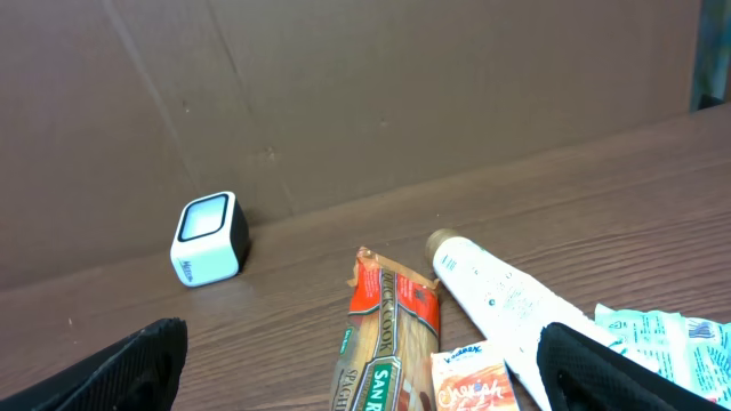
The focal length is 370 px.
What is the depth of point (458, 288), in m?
0.332
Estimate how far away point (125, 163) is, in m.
0.636
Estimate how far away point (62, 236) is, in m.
0.702
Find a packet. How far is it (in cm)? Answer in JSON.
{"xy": [382, 380], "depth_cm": 23.3}
